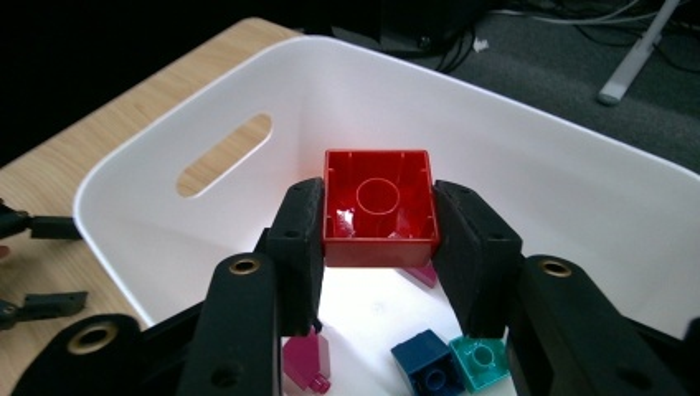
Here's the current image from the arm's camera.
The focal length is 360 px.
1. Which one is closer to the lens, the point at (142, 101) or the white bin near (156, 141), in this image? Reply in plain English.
the white bin near (156, 141)
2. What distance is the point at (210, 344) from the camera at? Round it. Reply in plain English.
Close to 5 cm.
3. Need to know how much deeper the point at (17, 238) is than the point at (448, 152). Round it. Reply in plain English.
That's about 12 cm.
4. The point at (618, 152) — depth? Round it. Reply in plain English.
It's about 16 cm away.
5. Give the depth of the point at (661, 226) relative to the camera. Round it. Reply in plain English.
I'd estimate 16 cm.
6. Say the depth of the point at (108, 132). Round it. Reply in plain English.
It's about 44 cm away.
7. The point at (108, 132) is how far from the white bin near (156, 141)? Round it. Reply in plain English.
That's roughly 30 cm.
